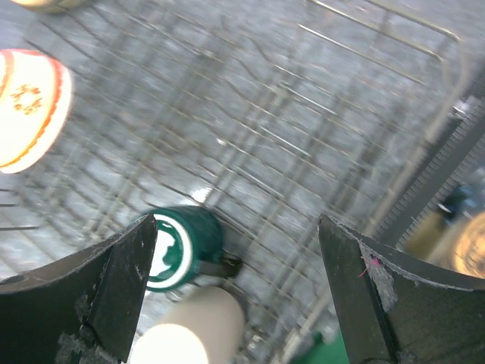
Q1. If this image is rotated 90 degrees clockwise, would the dark green mug at x=189, y=252 end up below or above the gripper?
A1. Above

Q2. Cutting away the image from the bottom up, is the tall beige tumbler at x=201, y=331 gone before the dark green mug at x=189, y=252?
A2. Yes

Q3. If I rotate the picture 90 degrees clockwise, is the gripper below or above the dark green mug at x=189, y=252?
A3. Below

Q4. Which is safer from a crop that removes the top part of the photo, the tall beige tumbler at x=201, y=331 or the dark green mug at x=189, y=252?
A4. The tall beige tumbler

